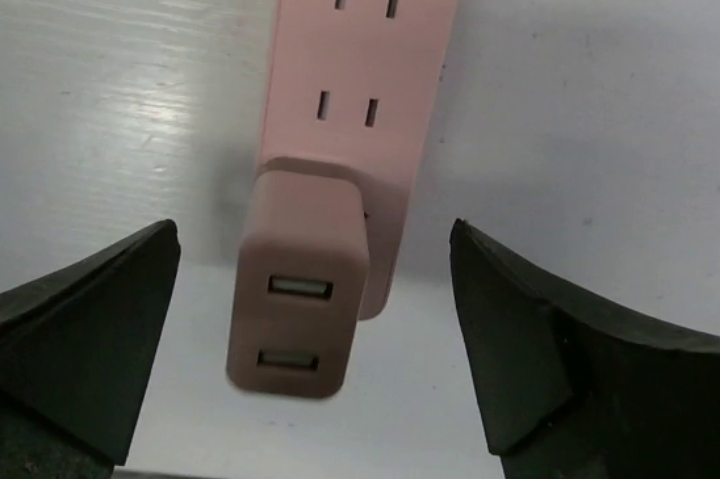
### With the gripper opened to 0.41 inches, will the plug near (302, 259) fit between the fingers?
no

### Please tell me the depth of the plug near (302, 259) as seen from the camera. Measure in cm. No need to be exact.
10

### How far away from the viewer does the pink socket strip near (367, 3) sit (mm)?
125

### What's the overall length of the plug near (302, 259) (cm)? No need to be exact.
6

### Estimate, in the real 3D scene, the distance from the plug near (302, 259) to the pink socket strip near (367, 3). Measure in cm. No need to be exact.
6

